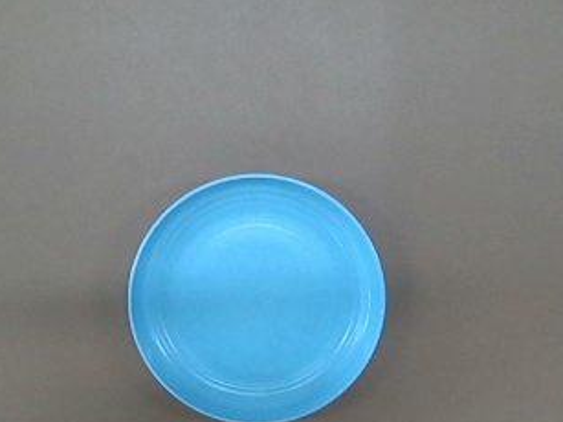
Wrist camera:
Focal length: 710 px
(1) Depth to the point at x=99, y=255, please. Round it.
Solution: 56cm.
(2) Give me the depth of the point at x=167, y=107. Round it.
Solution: 55cm.
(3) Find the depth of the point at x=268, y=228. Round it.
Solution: 56cm.
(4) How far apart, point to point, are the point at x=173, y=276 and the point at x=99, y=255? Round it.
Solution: 6cm.
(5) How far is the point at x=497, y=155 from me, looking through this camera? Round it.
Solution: 57cm.
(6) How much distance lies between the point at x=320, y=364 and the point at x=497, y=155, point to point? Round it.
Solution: 22cm.
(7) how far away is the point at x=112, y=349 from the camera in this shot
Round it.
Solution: 57cm.
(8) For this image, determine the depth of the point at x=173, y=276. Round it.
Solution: 55cm.
